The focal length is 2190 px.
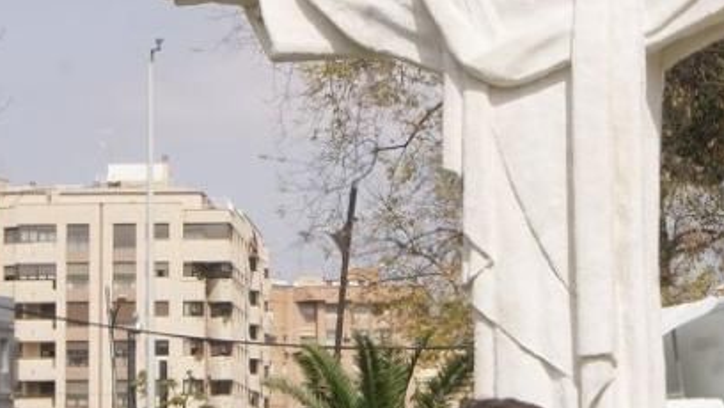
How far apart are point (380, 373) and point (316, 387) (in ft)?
2.19

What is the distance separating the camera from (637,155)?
769cm

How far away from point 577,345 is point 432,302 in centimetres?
1834

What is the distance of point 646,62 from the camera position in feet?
25.6

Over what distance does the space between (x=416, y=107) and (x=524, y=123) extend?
17.8m

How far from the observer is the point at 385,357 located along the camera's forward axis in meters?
18.6

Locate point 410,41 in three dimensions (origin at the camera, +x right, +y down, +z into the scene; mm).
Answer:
(181, -601, 8143)

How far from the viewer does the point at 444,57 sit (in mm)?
8030

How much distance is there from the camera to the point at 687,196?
2706cm

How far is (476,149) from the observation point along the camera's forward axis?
308 inches

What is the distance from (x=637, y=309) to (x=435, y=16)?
1.28 meters

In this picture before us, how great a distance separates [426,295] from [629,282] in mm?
18258

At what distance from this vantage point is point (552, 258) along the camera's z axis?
768 centimetres

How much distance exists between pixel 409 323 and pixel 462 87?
18633 millimetres

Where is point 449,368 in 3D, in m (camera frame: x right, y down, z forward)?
(0.71, 1.33, 17.80)

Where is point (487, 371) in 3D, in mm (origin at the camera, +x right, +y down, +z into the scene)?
(443, 595, 7774)

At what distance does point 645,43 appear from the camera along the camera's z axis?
772cm

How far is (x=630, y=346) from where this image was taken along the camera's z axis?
7.61 metres
